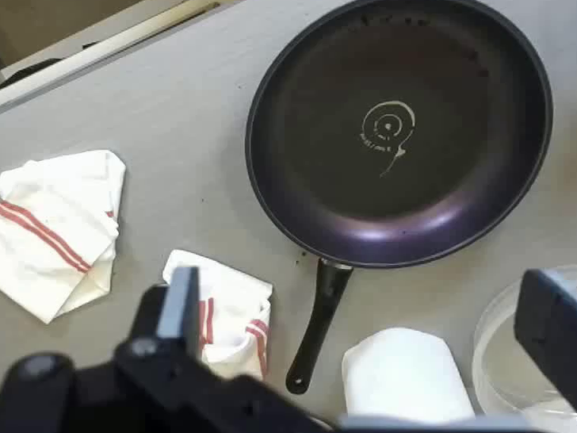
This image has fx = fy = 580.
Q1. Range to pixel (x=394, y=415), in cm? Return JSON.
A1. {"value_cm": 69.6}

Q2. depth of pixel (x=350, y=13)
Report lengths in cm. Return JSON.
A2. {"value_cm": 56.6}

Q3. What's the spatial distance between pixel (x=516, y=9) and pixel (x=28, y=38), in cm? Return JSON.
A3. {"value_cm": 133.3}

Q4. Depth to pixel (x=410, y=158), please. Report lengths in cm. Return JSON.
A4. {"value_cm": 67.9}

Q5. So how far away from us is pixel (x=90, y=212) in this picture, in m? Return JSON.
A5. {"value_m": 0.697}

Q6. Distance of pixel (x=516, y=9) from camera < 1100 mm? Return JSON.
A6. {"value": true}

